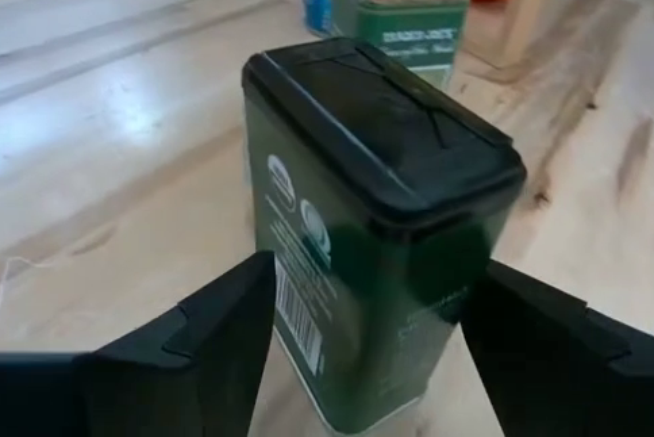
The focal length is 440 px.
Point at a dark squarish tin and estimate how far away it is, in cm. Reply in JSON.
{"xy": [377, 207], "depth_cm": 6.4}
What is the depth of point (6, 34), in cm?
29.0
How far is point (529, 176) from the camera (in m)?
0.201
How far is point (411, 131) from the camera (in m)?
0.076
